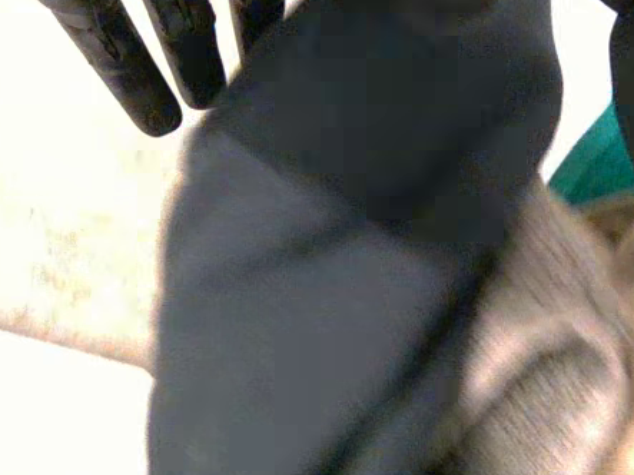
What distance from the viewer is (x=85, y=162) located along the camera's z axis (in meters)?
0.47

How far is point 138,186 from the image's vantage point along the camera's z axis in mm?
483

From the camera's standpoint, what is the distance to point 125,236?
0.49 meters

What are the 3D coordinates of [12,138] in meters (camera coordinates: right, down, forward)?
(-0.236, -0.077, 0.462)

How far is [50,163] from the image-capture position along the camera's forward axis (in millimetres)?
471

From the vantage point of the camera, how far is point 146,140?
47.6 cm

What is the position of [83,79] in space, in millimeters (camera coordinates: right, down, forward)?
(-179, -122, 458)

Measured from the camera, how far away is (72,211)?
1.583 feet

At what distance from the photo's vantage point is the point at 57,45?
44.9 cm

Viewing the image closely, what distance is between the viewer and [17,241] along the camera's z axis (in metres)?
0.48

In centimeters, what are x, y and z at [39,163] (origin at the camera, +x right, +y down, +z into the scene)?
(-21.9, -5.8, 46.9)

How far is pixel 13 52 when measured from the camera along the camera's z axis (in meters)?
0.45
